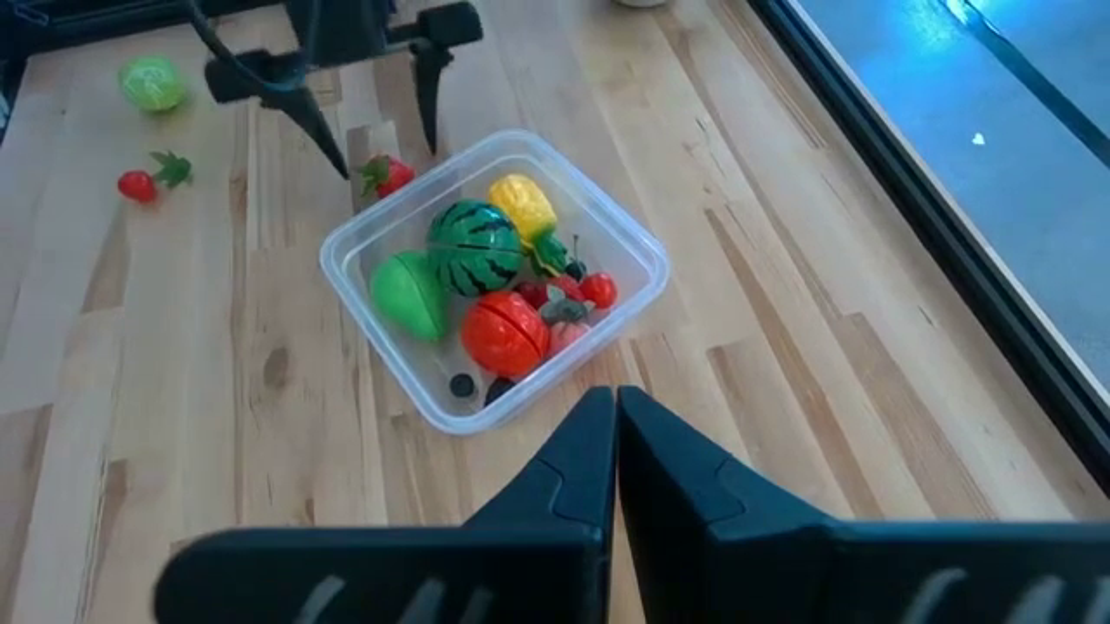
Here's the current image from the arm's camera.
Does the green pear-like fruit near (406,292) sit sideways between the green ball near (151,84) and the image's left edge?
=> no
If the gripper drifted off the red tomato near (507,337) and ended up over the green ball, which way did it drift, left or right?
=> left
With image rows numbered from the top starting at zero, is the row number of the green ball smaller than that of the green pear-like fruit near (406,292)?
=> yes
